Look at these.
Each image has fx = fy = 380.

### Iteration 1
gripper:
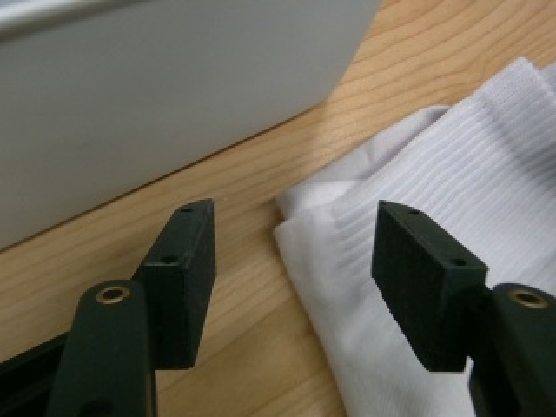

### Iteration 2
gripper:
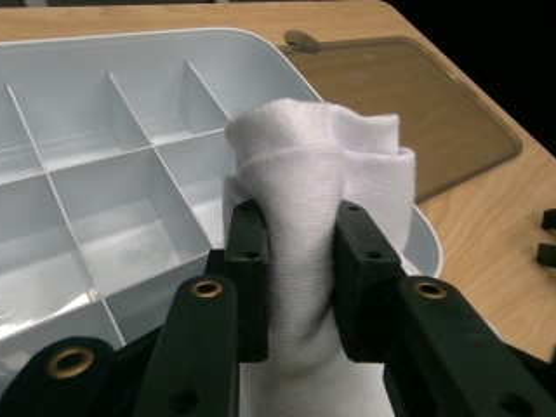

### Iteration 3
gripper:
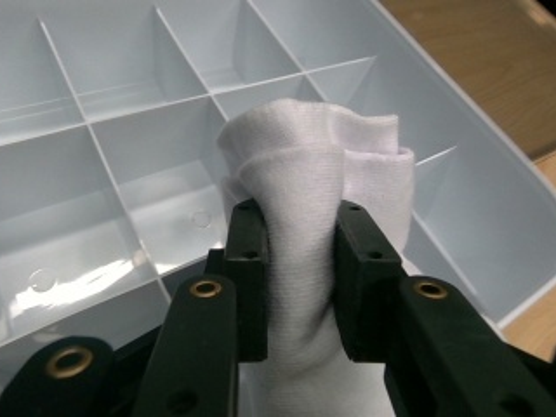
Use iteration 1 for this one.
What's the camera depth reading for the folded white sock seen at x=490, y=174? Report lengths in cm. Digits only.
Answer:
23.5
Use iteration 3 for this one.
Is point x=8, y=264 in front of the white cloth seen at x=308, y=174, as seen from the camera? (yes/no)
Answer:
no
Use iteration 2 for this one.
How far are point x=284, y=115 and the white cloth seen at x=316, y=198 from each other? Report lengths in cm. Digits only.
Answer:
2.3
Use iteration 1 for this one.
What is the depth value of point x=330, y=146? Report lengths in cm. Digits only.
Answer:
21.7
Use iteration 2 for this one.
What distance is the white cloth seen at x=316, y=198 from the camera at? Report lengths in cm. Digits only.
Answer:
9.4
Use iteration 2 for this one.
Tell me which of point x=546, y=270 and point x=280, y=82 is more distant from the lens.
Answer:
point x=546, y=270
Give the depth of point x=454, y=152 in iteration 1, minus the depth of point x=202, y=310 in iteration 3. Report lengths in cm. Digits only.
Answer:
16.0
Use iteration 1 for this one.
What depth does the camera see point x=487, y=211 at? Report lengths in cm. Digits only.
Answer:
22.9
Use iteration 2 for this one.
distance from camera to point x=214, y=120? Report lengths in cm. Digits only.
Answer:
31.8
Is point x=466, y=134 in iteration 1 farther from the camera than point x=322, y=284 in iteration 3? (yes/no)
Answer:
yes
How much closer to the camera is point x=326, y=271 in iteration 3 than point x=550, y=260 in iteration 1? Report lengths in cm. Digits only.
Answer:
13.4
